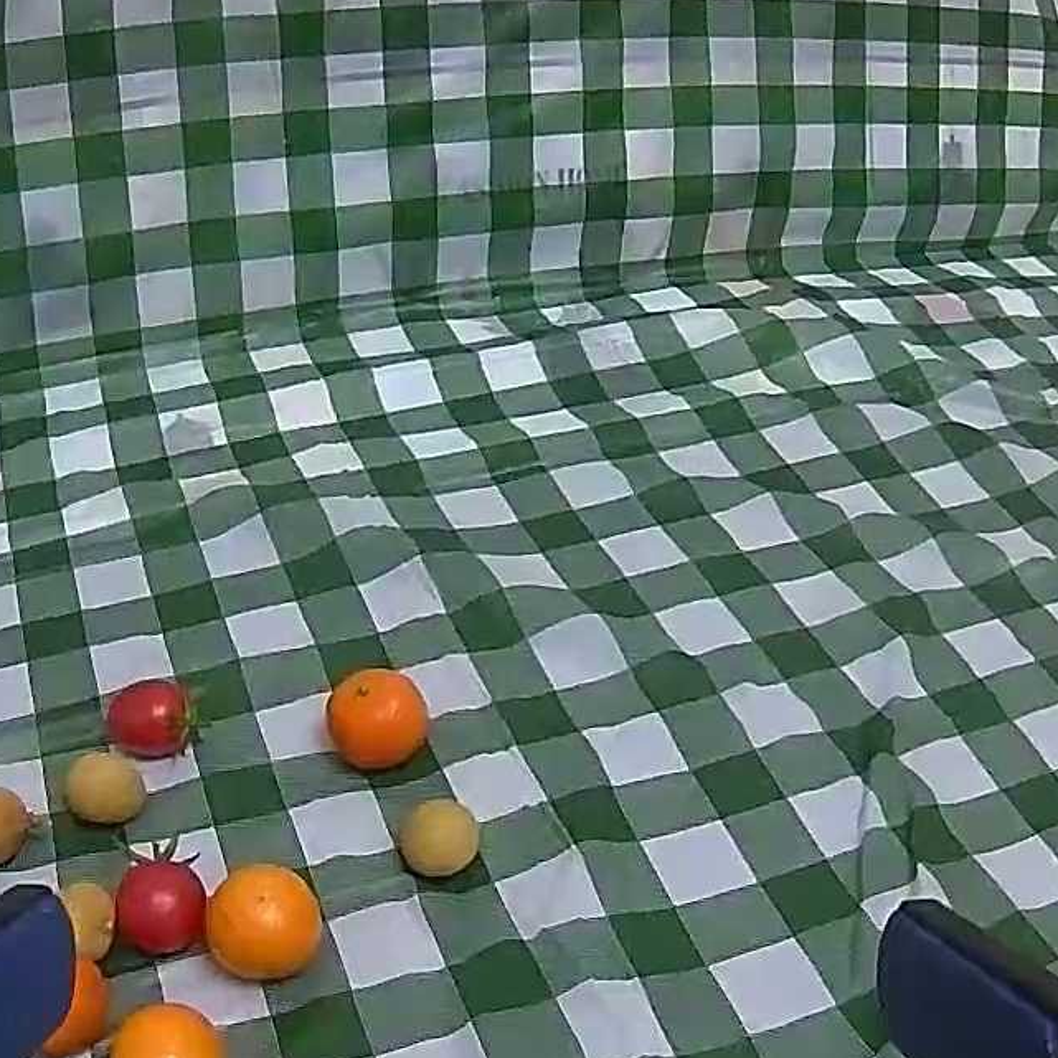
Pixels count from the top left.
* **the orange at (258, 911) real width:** 3.7 cm
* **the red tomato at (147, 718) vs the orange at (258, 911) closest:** the orange
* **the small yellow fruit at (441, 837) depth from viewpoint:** 42.4 cm
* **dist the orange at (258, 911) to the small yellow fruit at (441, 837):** 7.2 cm
